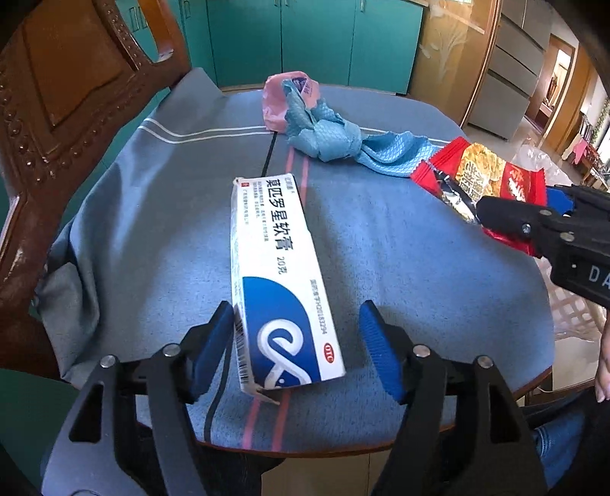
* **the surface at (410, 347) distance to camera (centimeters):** 7
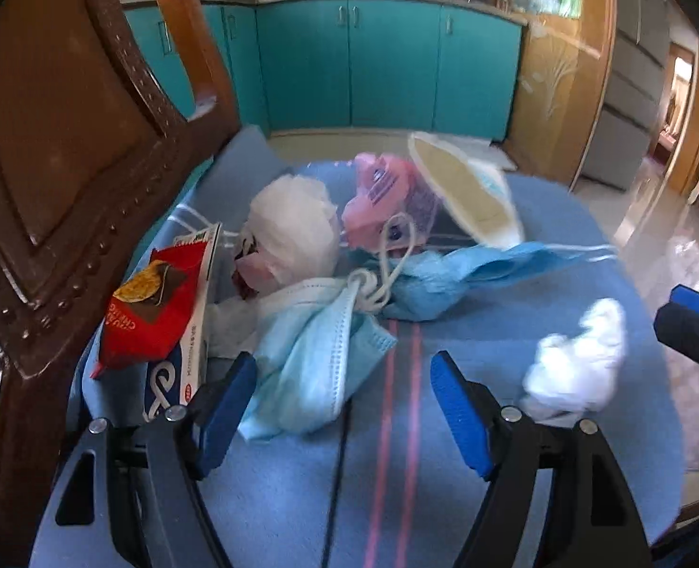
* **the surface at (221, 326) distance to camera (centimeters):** 16
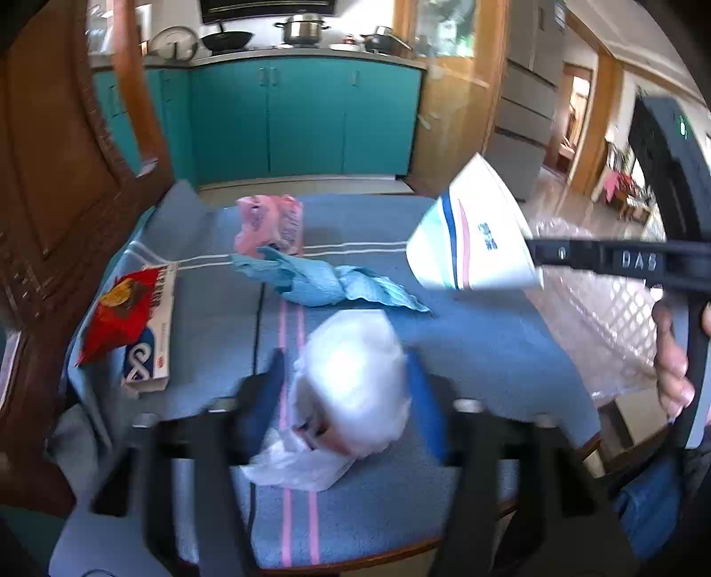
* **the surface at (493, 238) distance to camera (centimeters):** 15
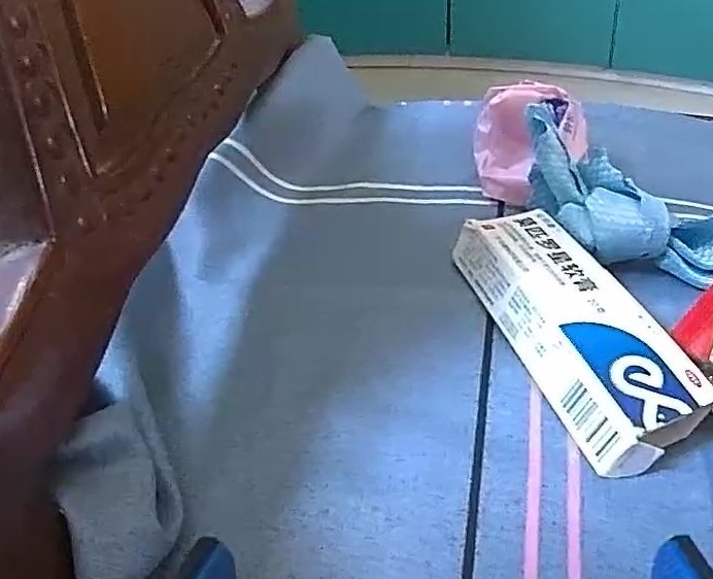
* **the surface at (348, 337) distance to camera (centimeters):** 27
